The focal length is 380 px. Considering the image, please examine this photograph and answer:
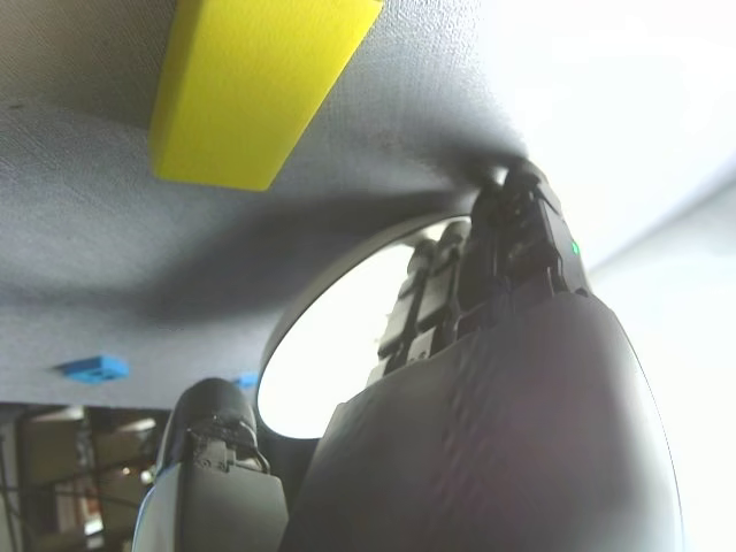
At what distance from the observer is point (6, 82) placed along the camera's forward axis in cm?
7.3
